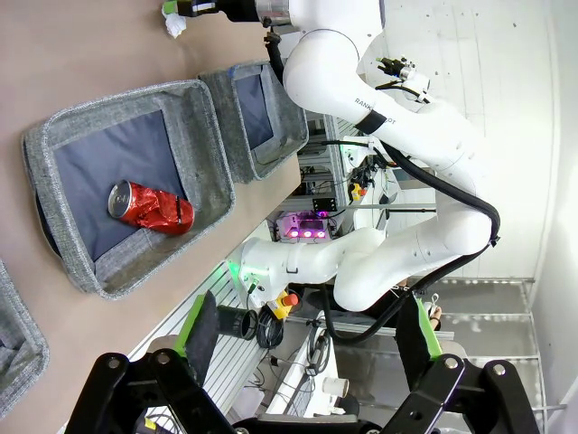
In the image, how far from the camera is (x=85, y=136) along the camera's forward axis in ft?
1.342

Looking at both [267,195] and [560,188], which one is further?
[560,188]

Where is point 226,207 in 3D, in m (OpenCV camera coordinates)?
(-0.098, -0.028, 0.558)

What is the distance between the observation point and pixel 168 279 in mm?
583

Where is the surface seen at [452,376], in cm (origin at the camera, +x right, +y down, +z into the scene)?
(5.3, 4.8, 8.6)

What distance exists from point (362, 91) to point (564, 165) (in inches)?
115.43

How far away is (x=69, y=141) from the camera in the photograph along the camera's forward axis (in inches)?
15.05

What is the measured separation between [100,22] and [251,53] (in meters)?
0.448

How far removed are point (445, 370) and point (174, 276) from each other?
576mm

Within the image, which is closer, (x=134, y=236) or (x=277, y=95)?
(x=134, y=236)

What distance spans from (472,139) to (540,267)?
3.256m

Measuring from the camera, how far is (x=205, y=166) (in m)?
0.550

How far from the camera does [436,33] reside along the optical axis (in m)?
2.138

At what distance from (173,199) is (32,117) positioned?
9.90 inches

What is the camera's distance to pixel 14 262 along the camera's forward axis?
30.2 centimetres

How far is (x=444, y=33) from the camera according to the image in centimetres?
211.2

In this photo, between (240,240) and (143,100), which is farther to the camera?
(240,240)

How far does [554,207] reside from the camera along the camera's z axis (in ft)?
7.711

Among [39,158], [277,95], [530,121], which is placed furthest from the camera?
[530,121]

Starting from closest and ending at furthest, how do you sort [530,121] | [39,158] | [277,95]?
[39,158] < [277,95] < [530,121]

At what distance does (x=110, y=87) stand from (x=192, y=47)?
0.275 meters

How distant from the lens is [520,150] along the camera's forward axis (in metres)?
2.295

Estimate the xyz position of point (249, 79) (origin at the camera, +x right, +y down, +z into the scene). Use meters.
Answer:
(-0.078, -0.338, 0.714)
